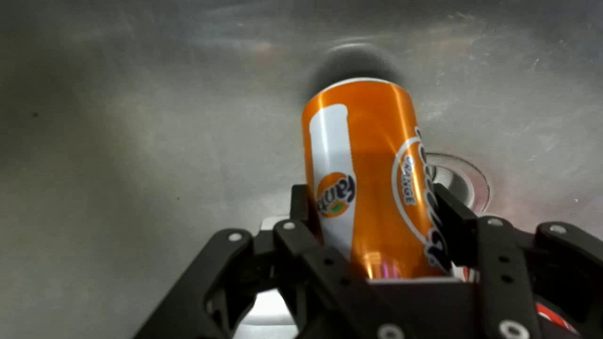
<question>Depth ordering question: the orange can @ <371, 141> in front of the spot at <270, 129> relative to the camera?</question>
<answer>Yes.</answer>
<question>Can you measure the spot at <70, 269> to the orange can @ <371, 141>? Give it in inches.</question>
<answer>5.3 in.</answer>
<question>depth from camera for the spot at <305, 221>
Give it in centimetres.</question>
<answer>13.5 cm.</answer>
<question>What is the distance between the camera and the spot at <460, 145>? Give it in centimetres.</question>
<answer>20.9 cm.</answer>
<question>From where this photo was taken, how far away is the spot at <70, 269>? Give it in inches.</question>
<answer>5.6 in.</answer>
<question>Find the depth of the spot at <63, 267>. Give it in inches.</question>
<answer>5.5 in.</answer>
